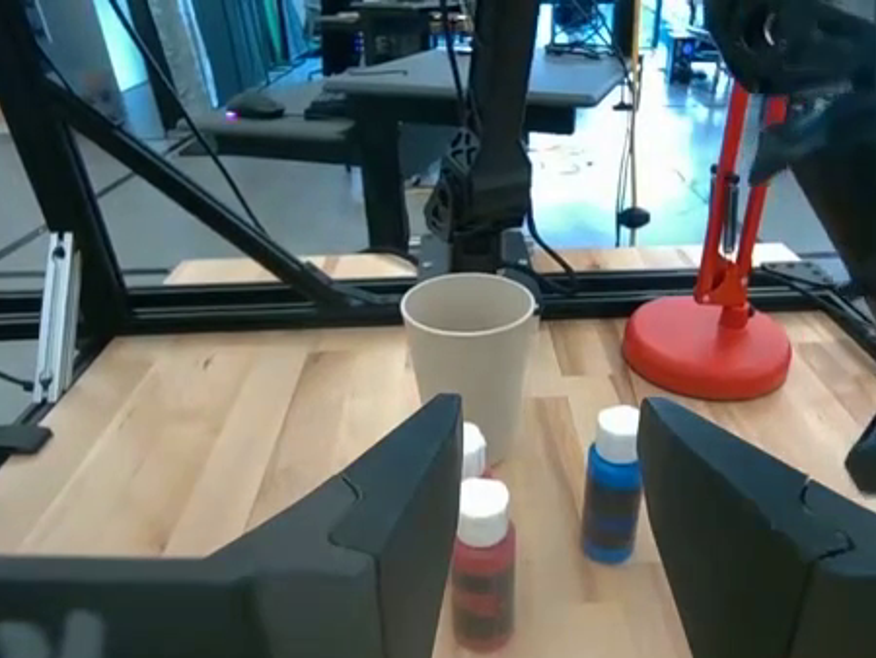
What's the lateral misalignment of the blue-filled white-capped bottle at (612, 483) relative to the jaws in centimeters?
5.1 to the right
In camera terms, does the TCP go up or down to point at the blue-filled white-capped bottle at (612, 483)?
down
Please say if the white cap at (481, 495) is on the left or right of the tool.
left
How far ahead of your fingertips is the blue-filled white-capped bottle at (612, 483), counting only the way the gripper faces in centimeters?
20.8
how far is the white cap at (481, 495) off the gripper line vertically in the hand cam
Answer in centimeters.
10.9 down
